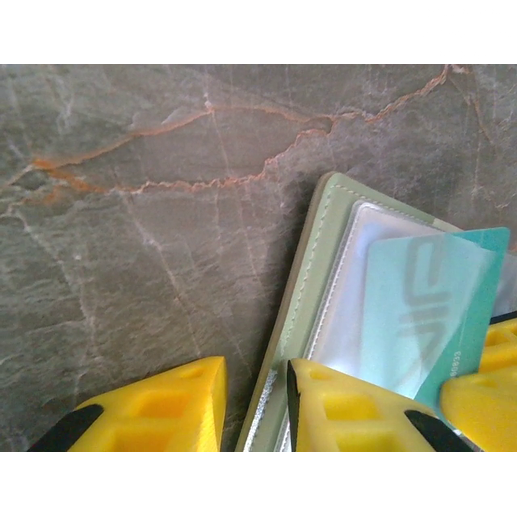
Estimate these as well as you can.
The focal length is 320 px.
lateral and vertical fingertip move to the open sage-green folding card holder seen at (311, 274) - right by 1 cm, up by 3 cm
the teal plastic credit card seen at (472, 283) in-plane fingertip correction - right by 8 cm, up by 1 cm
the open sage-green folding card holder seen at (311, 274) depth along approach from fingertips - 1 cm
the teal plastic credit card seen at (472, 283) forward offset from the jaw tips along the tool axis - 3 cm
